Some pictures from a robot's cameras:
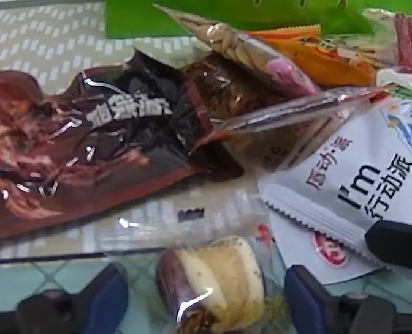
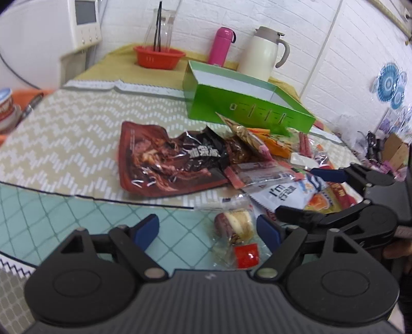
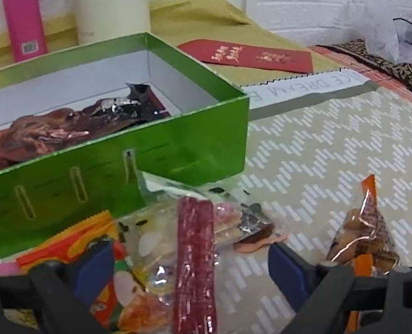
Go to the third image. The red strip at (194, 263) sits 16.1 cm from the camera.
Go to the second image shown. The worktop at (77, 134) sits 22.2 cm from the camera.
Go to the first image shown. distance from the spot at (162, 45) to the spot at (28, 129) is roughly 14.2 cm
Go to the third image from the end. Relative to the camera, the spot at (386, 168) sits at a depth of 17.9 cm.
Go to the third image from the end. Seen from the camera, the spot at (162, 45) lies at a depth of 31.7 cm.
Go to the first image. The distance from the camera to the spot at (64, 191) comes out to 18.9 cm.
